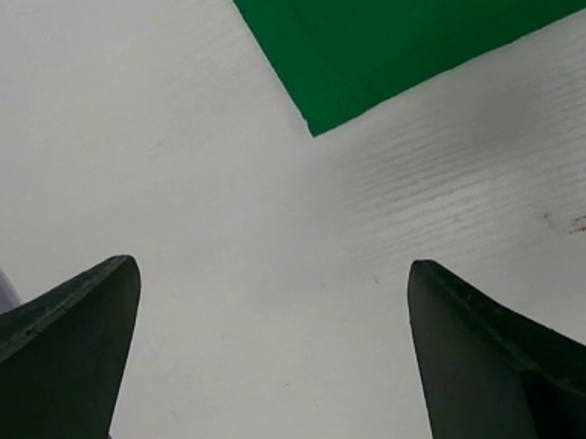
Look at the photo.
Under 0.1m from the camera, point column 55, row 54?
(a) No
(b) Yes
(a) No
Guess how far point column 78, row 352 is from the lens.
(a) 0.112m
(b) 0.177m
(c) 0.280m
(a) 0.112m
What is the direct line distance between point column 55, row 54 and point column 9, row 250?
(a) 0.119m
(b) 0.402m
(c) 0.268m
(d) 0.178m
(a) 0.119m
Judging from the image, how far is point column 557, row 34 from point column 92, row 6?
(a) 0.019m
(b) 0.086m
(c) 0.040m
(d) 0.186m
(d) 0.186m
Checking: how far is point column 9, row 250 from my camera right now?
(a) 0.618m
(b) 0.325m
(b) 0.325m
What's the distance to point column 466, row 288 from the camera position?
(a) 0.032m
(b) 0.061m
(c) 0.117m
(c) 0.117m
